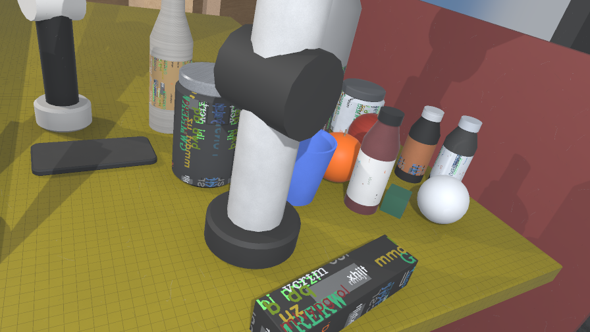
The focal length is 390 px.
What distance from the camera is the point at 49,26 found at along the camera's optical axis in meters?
0.486

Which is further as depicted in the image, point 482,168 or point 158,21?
point 482,168

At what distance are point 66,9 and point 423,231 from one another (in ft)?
1.755

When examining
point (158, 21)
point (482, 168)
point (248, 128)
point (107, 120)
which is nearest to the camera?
point (248, 128)

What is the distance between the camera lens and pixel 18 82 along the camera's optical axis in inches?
25.78

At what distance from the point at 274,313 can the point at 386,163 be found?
0.245 metres

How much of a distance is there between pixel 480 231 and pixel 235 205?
0.356 metres

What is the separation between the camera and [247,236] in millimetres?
388

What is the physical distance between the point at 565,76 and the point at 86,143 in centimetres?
81.5

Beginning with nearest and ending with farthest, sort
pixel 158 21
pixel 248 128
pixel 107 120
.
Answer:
1. pixel 248 128
2. pixel 158 21
3. pixel 107 120

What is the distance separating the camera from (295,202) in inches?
19.85

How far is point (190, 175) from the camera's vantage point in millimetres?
487

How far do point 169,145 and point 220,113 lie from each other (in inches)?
6.50

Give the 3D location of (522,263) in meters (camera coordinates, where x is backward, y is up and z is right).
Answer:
(-0.498, -0.124, 0.291)

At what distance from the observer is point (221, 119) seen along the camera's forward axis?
0.452 metres

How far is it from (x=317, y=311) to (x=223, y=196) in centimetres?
17.4

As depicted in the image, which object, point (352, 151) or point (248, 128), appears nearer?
point (248, 128)

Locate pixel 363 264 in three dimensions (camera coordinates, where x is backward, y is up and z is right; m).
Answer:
(-0.381, -0.096, 0.067)

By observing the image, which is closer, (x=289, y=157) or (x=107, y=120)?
(x=289, y=157)

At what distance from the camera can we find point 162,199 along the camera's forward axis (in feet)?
1.532

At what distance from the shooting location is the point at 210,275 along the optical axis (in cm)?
38.1

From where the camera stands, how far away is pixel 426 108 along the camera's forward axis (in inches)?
22.97

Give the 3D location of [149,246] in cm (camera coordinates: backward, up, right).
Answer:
(-39.9, -8.2, -14.9)
